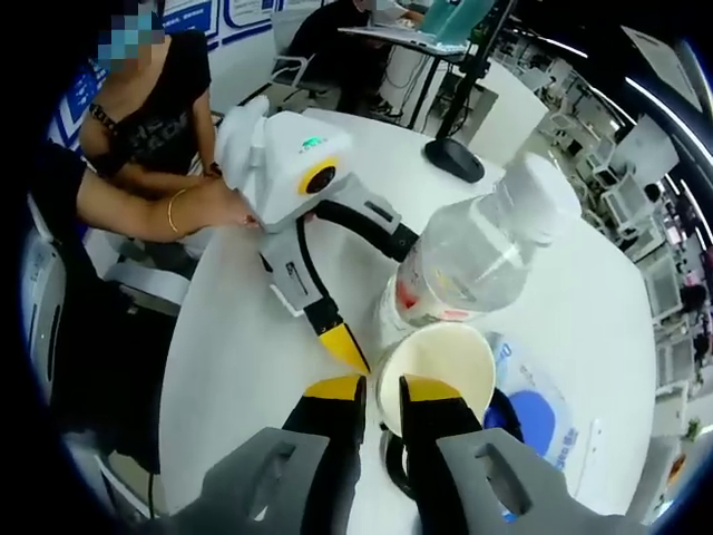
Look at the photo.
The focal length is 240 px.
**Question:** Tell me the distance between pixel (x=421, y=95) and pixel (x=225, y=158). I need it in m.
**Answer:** Best guess: 1.470 m.

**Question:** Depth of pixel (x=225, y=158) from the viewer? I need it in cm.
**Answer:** That's 9.4 cm.

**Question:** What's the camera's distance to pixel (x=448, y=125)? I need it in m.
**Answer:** Depth: 0.608 m.

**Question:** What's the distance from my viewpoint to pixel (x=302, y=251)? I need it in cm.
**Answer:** Estimated at 15.4 cm.

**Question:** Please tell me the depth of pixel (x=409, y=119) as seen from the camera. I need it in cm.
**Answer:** 140.3 cm or so.

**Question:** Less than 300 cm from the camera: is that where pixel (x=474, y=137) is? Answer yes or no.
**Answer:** yes

